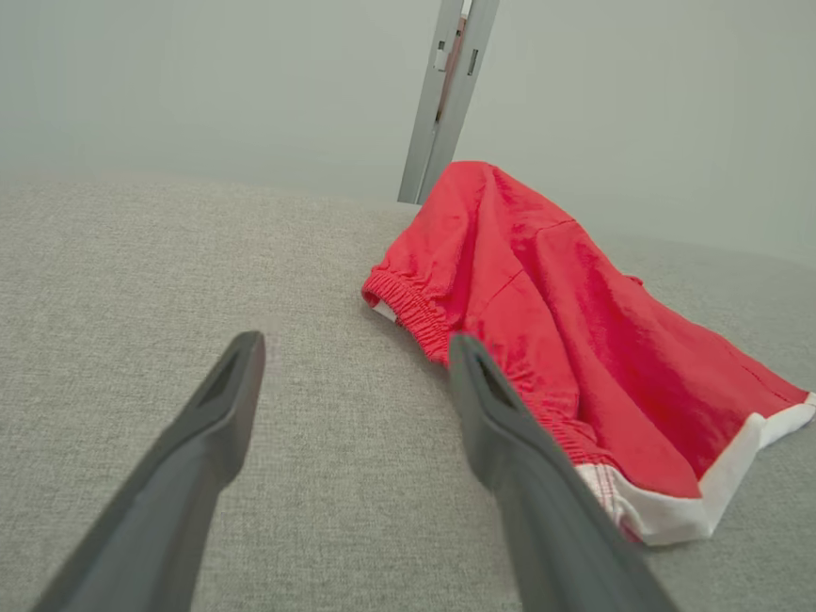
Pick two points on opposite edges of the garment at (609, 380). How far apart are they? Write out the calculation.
Real size ≈ 22.5 cm
Endpoints: (403, 232), (741, 476)
Apparent size = √((741 - 403)² + (476 - 232)²) = 417 px
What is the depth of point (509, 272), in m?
0.281
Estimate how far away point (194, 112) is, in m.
0.700
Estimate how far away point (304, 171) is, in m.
0.763
